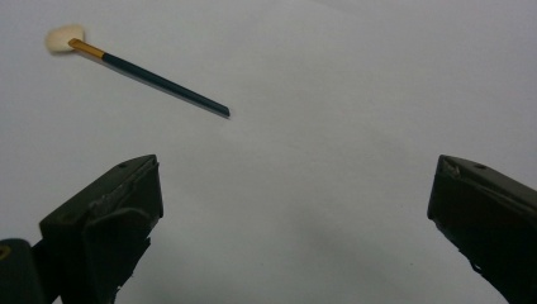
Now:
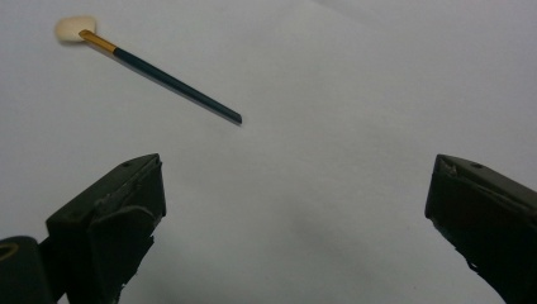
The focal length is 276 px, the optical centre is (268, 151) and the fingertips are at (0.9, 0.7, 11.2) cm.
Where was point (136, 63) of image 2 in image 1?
[125, 67]
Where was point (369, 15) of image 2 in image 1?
[354, 6]
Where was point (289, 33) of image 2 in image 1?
[274, 28]
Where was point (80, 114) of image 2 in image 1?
[72, 119]
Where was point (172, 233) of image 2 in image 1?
[173, 235]
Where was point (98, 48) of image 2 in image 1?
[87, 56]
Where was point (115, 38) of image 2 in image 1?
[104, 44]
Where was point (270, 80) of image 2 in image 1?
[257, 73]
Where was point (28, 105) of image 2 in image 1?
[22, 114]
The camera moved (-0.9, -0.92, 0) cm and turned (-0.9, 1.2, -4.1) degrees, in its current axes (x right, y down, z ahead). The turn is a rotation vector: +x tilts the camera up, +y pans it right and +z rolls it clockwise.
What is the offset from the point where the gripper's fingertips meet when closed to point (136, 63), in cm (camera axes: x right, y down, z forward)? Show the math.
In image 1: (125, 67)
Lens distortion: small
Without the rotation = (125, 67) rotated by (0.9, -1.2, 4.1) degrees = (123, 51)
Parallax in x = 123 − 136 = -13 px
Pixels from centre = 123 − 268 = -145 px
Depth = (focal length × move right − pixels from centre × move ahead) ÷ parallax = (276 × (-0.9) − (-145) × 0) ÷ (-13) = (-248.4 − 0) ÷ (-13) = -248.4 ÷ (-13) = 19.1 cm
Right of the camera = (x − centre x) × depth ÷ focal length = (136 − 268) × 19.1 ÷ 276 = -9.1 cm
Down from the camera = (y − centre y) × depth ÷ focal length = (63 − 151) × 19.1 ÷ 276 = -6.1 cm
From the fingertips = (right, down, depth) − fingertips = (-9.1, -6.1, 19.1) − (0.9, 0.7, 11.2) = (-10.0, -6.8, 7.9) cm
Between the fingers? no
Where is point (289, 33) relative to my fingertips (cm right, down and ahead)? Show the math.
In image 1: (274, 28)
Lens distortion: small, but the shift is too small to rely on once the turn is undone
Depth ≈ 20.9 cm
Right of the camera = (x − centre x) × depth ÷ focal length = (289 − 268) × 20.9 ÷ 276 = 1.6 cm
Down from the camera = (y − centre y) × depth ÷ focal length = (33 − 151) × 20.9 ÷ 276 = -8.9 cm
From the fingertips = (right, down, depth) − fingertips = (1.6, -8.9, 20.9) − (0.9, 0.7, 11.2) = (0.7, -9.6, 9.7) cm
Between the fingers? no
